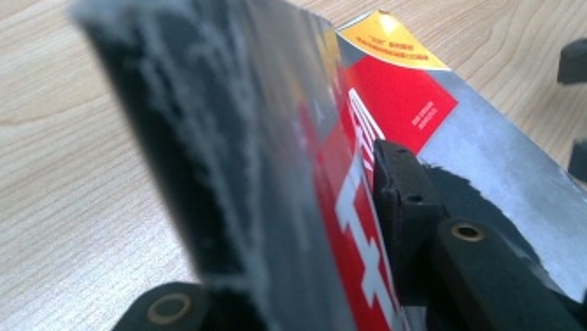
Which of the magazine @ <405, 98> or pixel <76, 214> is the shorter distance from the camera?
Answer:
Pixel <76, 214> is nearer the lens.
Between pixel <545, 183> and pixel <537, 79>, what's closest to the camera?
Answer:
Pixel <545, 183> is closer.
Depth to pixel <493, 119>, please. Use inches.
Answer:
It's 7.5 in away.
